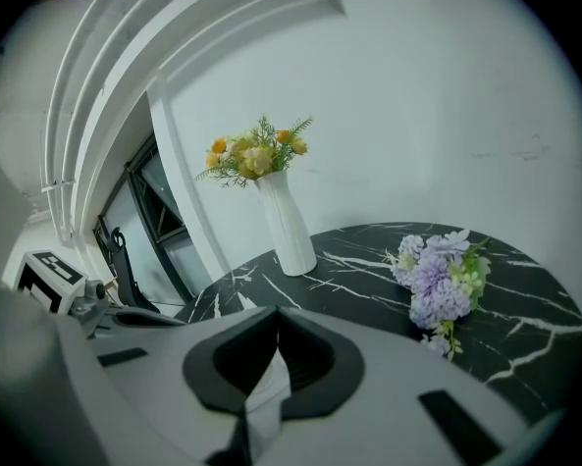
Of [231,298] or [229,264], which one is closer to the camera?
[231,298]

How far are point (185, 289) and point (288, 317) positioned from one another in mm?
1798

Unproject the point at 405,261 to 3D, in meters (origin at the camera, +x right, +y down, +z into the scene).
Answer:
(0.171, 0.041, 0.189)

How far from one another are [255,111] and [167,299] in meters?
2.38

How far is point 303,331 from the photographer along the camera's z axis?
0.244 ft

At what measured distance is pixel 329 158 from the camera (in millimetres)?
491

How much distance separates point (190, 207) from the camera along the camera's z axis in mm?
615

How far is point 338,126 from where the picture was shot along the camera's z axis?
0.45m

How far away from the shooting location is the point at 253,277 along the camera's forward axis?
409 mm

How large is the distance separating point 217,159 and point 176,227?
1522 millimetres

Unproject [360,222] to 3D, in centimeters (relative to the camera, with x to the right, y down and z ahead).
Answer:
(26.5, -4.2, 53.9)

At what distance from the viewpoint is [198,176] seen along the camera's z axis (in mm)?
278

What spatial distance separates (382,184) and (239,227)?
602 millimetres

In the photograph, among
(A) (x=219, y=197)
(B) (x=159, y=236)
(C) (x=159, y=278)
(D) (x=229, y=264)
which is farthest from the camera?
(C) (x=159, y=278)

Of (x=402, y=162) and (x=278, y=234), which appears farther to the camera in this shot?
(x=402, y=162)

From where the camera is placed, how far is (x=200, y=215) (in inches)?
25.34

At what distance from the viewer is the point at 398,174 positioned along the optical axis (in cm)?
44.9

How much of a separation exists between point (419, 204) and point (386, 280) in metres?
0.42

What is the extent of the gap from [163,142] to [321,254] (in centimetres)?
88.7

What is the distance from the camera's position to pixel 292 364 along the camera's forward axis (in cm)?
7.9

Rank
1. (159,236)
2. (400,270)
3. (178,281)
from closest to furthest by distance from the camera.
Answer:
1. (400,270)
2. (159,236)
3. (178,281)

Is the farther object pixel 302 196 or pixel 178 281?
pixel 178 281

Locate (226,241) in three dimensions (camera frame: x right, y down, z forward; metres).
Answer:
(-0.320, 0.043, 0.691)
